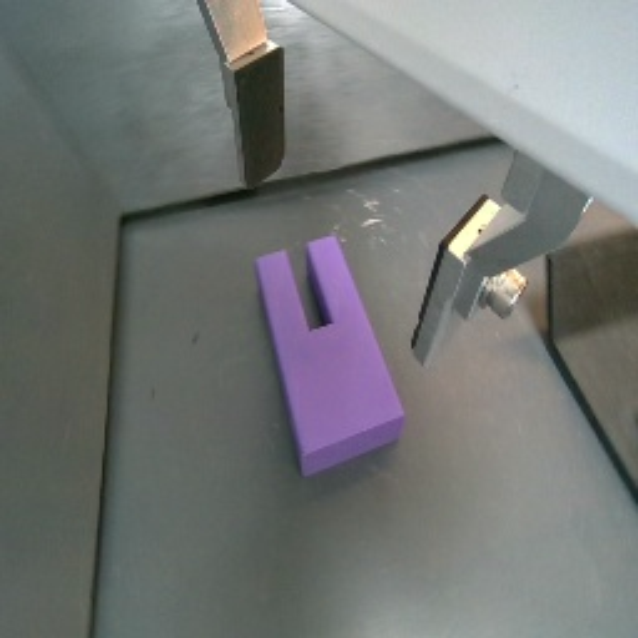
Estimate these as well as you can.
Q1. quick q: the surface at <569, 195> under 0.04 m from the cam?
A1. Nope.

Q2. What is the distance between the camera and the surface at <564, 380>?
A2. About 0.217 m.

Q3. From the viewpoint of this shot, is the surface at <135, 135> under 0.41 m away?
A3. Yep.

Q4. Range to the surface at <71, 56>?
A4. 0.261 m from the camera.

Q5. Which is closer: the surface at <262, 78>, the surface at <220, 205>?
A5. Looks like the surface at <262, 78>.

